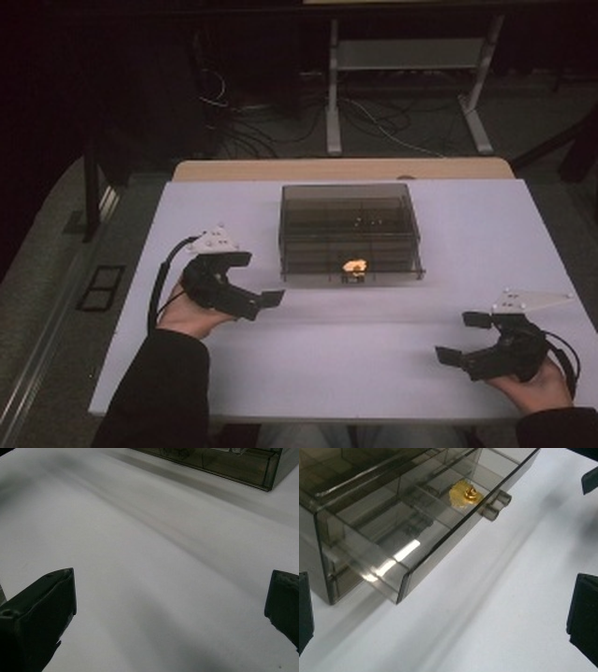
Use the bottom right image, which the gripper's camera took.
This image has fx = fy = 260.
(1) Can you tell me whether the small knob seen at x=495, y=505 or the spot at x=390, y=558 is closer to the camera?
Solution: The spot at x=390, y=558.
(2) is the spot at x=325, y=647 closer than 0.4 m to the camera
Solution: Yes.
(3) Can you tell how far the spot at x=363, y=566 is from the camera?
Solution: Approximately 0.153 m.
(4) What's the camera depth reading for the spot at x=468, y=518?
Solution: Approximately 0.175 m.
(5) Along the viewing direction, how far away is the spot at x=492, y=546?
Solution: Approximately 0.314 m.
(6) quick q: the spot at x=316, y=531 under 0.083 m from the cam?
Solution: No.
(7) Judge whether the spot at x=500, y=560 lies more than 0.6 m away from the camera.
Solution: No.
